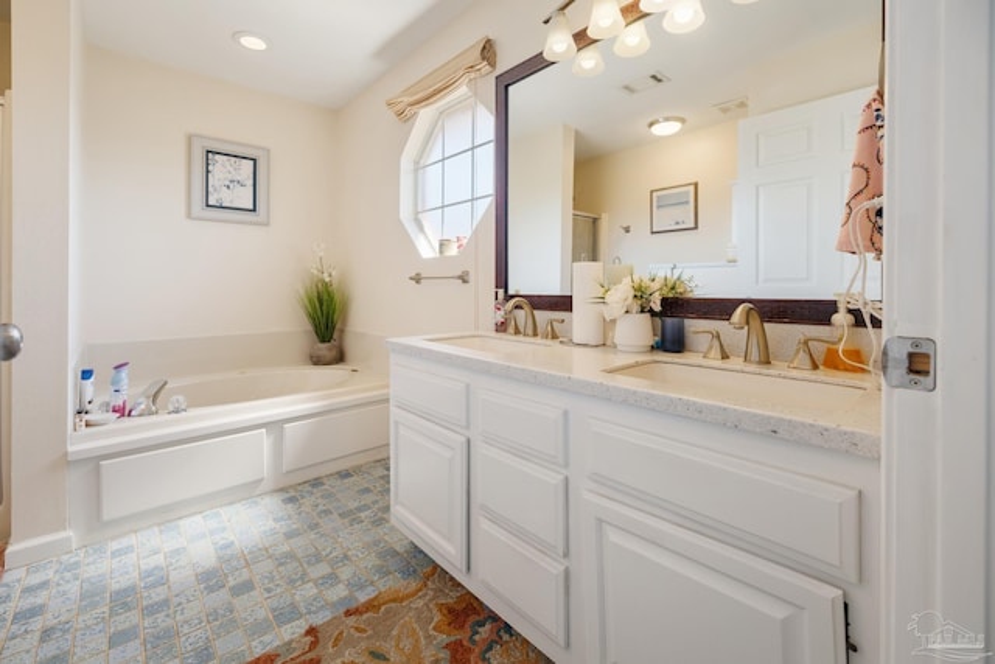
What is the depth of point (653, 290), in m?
1.432
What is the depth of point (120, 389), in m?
2.016
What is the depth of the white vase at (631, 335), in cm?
141.8
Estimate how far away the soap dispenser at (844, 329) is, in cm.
108.7
